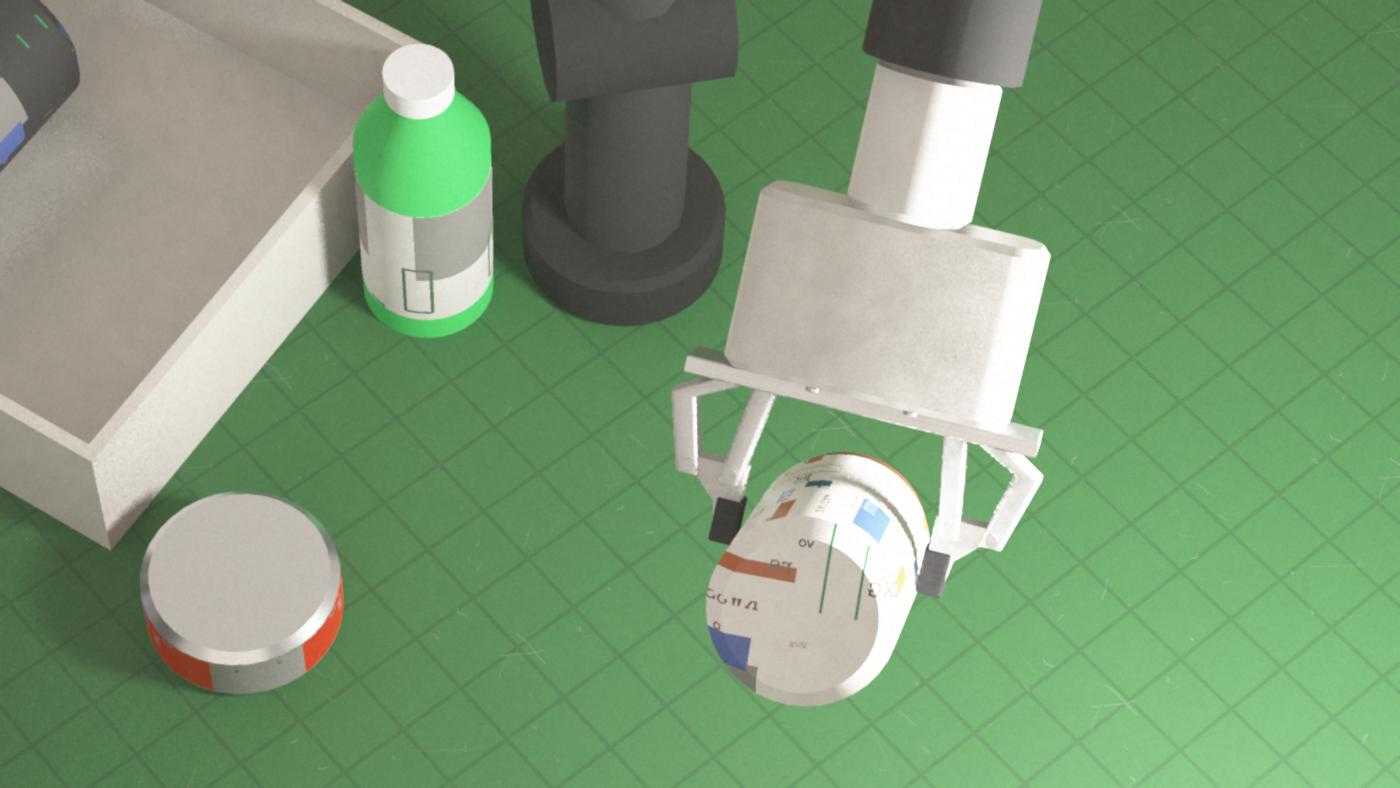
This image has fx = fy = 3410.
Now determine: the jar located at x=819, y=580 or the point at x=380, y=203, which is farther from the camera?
The point at x=380, y=203, it's more distant.
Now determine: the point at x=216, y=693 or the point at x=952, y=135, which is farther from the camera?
The point at x=216, y=693, it's more distant.
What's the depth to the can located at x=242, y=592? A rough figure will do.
About 1.4 m.
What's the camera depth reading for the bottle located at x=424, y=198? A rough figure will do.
Its depth is about 1.5 m.
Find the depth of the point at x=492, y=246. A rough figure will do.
About 1.5 m.
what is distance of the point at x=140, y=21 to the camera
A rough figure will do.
I'd say 1.6 m.
